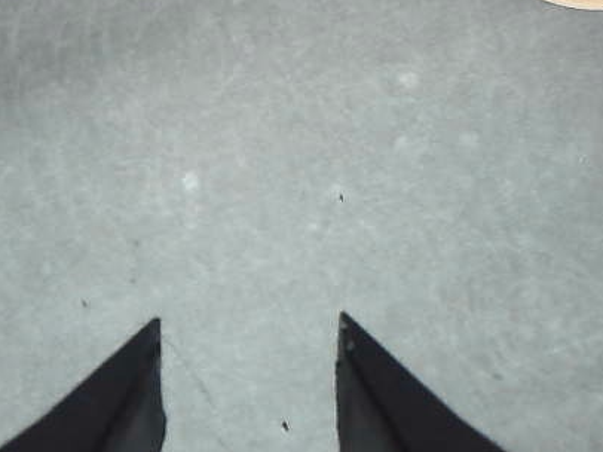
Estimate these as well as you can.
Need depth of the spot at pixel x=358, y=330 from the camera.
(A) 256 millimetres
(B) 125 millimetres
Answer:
B
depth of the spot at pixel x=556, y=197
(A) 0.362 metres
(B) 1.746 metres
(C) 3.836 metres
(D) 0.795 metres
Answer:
A
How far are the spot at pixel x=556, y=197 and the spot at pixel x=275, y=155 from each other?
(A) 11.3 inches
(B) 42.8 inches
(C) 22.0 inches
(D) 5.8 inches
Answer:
D
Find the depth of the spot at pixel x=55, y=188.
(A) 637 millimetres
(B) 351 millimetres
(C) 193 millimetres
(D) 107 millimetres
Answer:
B
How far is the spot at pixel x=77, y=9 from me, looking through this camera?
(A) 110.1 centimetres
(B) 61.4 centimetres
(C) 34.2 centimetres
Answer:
C
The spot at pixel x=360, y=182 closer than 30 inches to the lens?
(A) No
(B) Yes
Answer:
B
